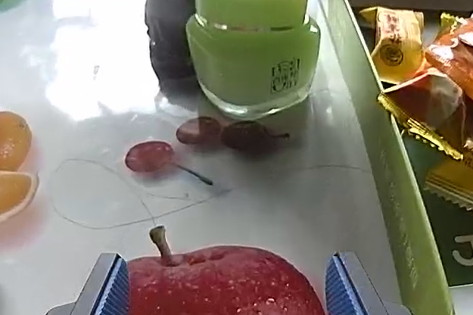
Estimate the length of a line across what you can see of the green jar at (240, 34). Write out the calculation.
Actual size ≈ 5.3 cm
Edges: (188, 45), (311, 20)
Size in pixels = √((311 − 188)² + (45 − 20)²) = 126 px
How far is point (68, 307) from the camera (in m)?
0.094
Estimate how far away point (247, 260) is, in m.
0.159
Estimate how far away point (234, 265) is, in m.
0.158
